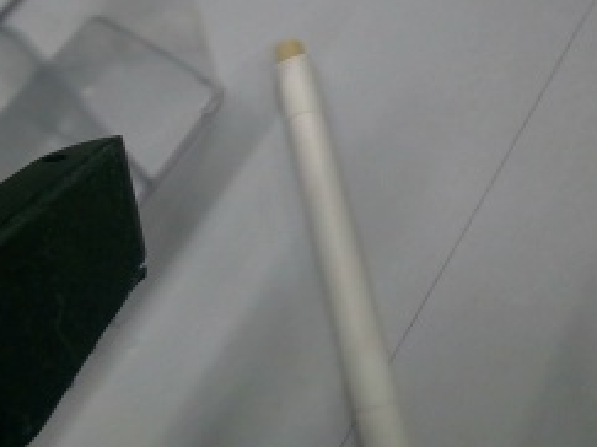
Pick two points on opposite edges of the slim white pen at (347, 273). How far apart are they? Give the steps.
Real span: about 1.4 cm
Opposite edges: (322, 279), (365, 269)
Span in pixels = sqrt((365 - 322)^2 + (279 - 269)^2) = 44 px
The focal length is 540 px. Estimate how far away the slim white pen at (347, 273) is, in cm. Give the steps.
Depth = focal length * real span / span in pixels = 540 * 1.4 / 44 = 17.2 cm
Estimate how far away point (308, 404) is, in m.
0.15
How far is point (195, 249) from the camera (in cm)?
16.6
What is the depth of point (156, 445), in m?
0.15
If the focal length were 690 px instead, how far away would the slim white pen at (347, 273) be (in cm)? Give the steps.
Depth = focal length * real span / span in pixels = 690 * 1.4 / 44 = 22.0 cm
